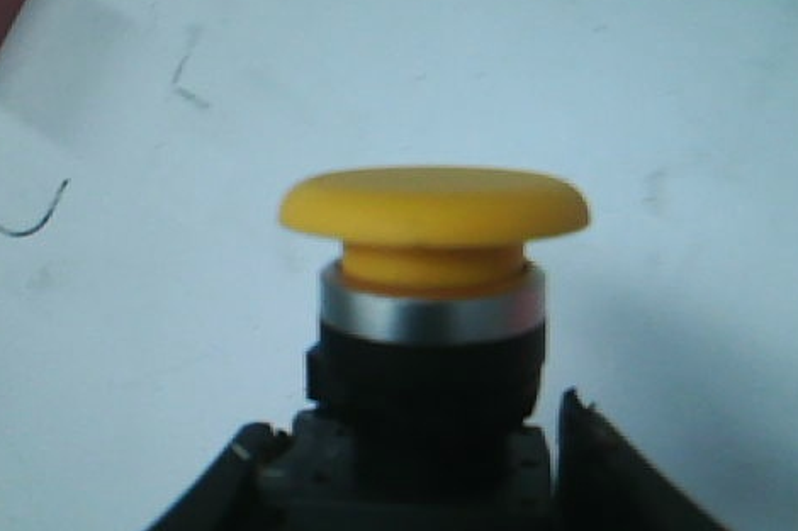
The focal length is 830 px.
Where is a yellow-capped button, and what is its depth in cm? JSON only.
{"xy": [421, 229], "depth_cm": 9.1}
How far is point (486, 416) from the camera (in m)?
0.099
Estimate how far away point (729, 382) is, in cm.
26.9
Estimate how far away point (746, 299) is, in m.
0.270
